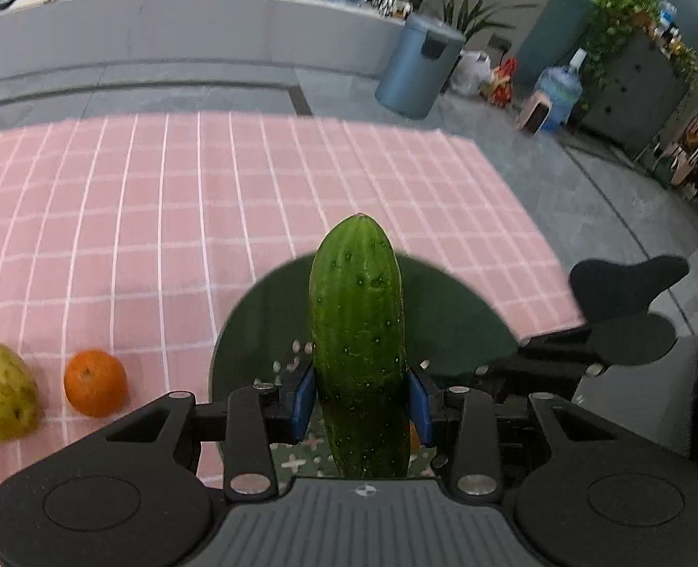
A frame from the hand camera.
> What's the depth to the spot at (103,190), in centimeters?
Its depth is about 29.7 cm.
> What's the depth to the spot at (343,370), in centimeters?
Its depth is about 12.7 cm.
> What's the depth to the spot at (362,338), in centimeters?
Its depth is about 12.3 cm.
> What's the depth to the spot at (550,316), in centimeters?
Its depth is about 37.5 cm.
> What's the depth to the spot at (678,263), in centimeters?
Its depth is about 37.8 cm.
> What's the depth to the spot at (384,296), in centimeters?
Its depth is about 12.2 cm.
